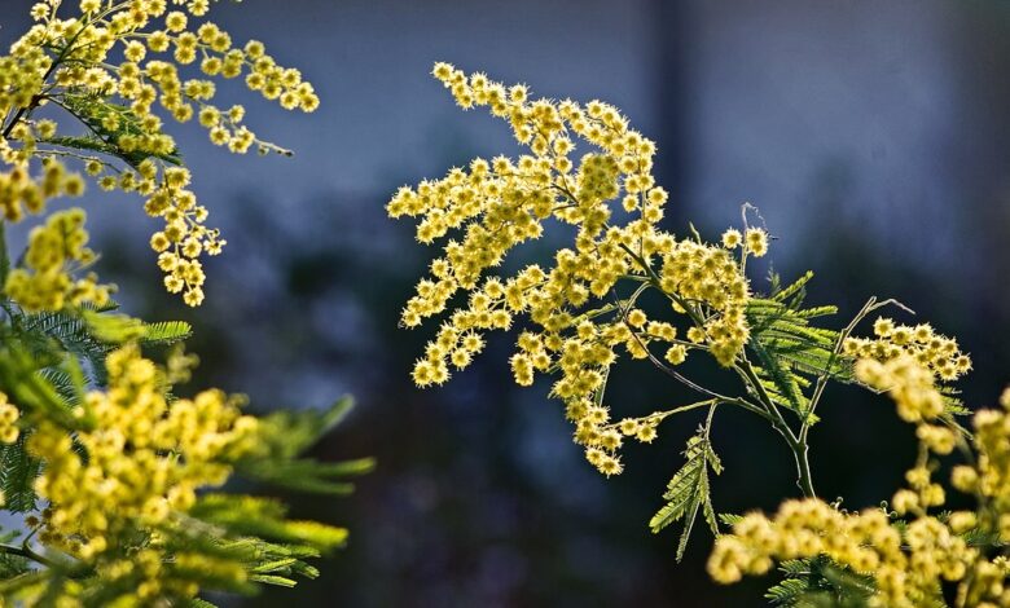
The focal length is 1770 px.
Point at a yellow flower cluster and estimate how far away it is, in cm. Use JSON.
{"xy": [578, 269], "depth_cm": 52.7}
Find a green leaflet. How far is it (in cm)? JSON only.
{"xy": [293, 444], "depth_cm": 38.3}
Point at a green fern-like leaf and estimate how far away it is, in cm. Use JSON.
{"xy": [690, 492], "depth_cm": 54.3}
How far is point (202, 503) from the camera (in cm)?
38.9
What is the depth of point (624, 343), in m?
0.541
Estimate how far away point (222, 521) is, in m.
0.388
